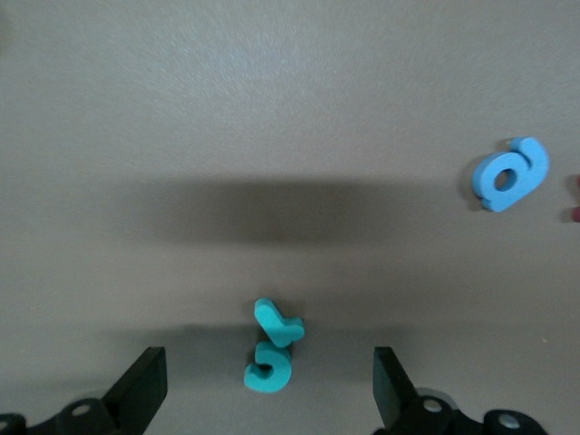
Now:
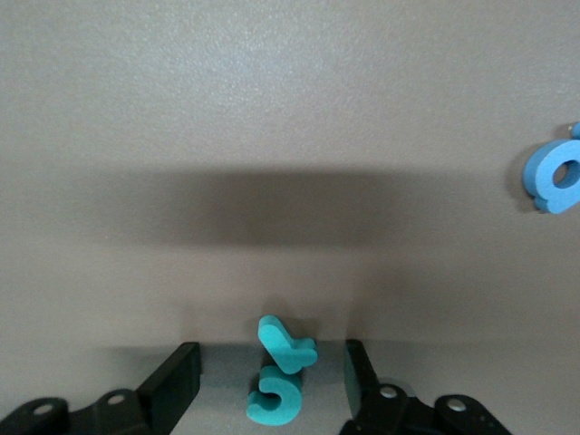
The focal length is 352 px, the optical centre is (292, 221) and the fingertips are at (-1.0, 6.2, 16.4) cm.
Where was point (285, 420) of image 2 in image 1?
[278, 388]
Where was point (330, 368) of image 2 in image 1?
[315, 342]
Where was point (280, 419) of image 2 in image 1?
[273, 386]
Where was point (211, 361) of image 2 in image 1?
[212, 338]
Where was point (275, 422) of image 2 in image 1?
[269, 390]
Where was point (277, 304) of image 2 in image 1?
[270, 289]
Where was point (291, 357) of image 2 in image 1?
[282, 333]
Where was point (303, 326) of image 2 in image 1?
[291, 307]
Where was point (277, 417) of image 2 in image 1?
[270, 385]
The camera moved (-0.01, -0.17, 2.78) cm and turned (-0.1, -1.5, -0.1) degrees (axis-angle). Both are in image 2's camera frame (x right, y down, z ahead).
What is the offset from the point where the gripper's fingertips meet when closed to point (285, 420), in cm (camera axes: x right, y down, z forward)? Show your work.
Same point in image 1: (278, 388)
Lens distortion: small
Corrected for the turn = (278, 388) rotated by (0.1, 1.5, 0.1) degrees = (287, 387)
Disparity in y = 387 - 420 = -33 px
Pixels from centre = 387 - 221 = 166 px
Depth = (focal length * move down - pixels from centre * move ahead) / disparity = (352 * (-0.17) - 166 * 2.78) / (-33) = (-59.84 - 461.48) / (-33) = -521.32 / (-33) = 15.8 cm
Right of the camera = (x - centre x) * depth / focal length = (285 - 292) * 15.8 / 352 = -0.3 cm
Down from the camera = (y - centre y) * depth / focal length = (420 - 221) * 15.8 / 352 = 8.9 cm
Offset = (right, down, depth) - fingertips = (-0.3, 8.9, 15.8) - (-1.0, 6.2, 16.4) = (0.7, 2.7, -0.6) cm
Between the fingers? no
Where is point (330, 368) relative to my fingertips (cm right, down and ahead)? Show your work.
Same point in image 1: (315, 342)
Lens distortion: small
Corrected for the turn = (315, 342) rotated by (0.1, 1.5, 0.1) degrees = (324, 342)
Disparity in y = 342 - 368 = -26 px
Pixels from centre = 342 - 221 = 121 px
Depth = (focal length * move down - pixels from centre * move ahead) / disparity = (352 * (-0.17) - 121 * 2.78) / (-26) = (-59.84 - 336.38) / (-26) = -396.22 / (-26) = 15.2 cm
Right of the camera = (x - centre x) * depth / focal length = (330 - 292) * 15.2 / 352 = 1.6 cm
Down from the camera = (y - centre y) * depth / focal length = (368 - 221) * 15.2 / 352 = 6.3 cm
Offset = (right, down, depth) - fingertips = (1.6, 6.3, 15.2) - (-1.0, 6.2, 16.4) = (2.6, 0.1, -1.2) cm
Between the fingers? maybe
